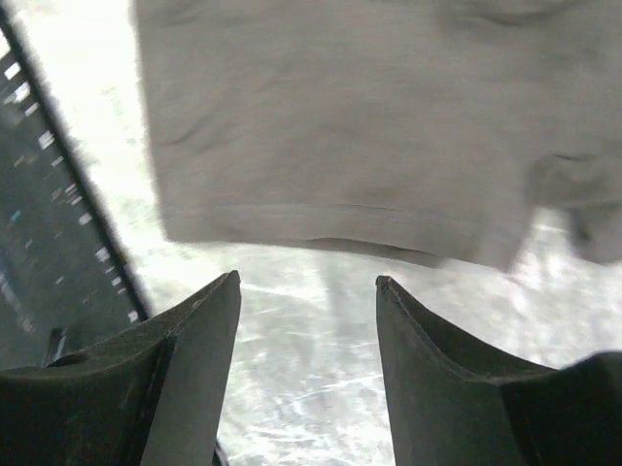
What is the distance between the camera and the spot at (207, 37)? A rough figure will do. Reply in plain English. Somewhere near 0.18 m.
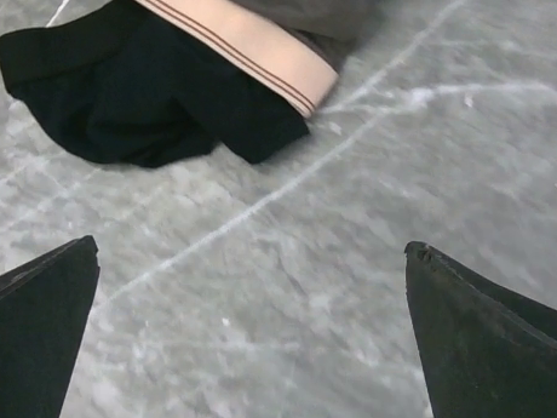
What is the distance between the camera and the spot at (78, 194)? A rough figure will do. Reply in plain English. Somewhere near 0.33 m.
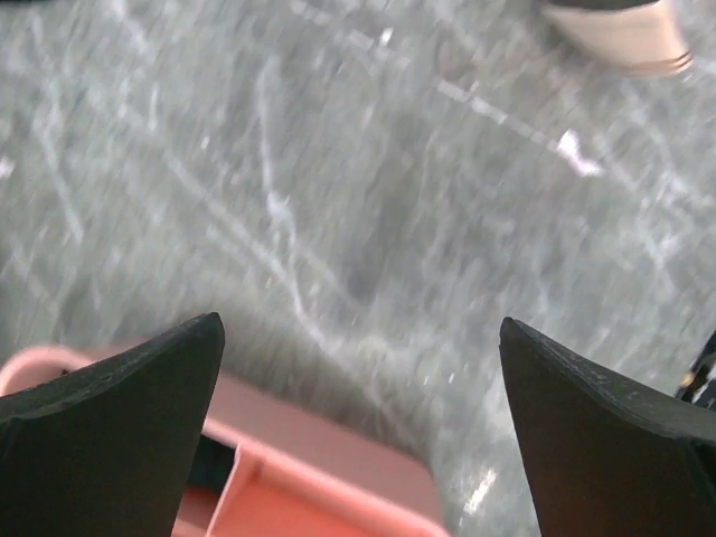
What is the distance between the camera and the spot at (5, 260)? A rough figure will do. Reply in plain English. Somewhere near 0.32 m.
